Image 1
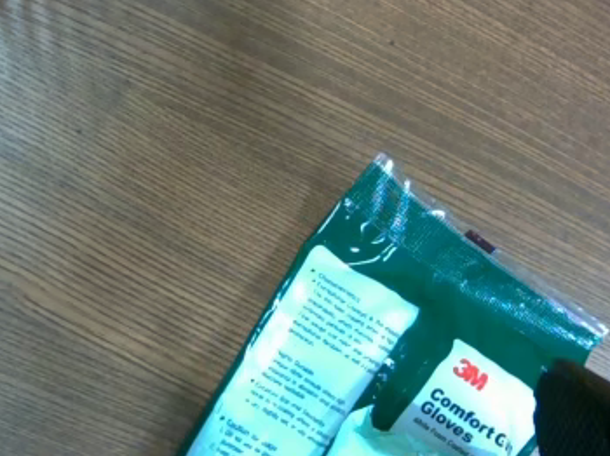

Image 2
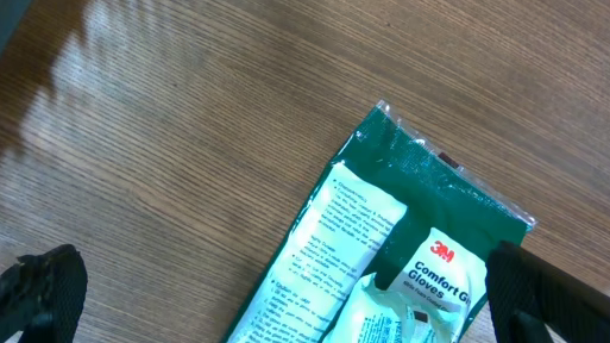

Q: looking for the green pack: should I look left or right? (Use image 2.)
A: Right
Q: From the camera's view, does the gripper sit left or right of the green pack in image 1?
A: Left
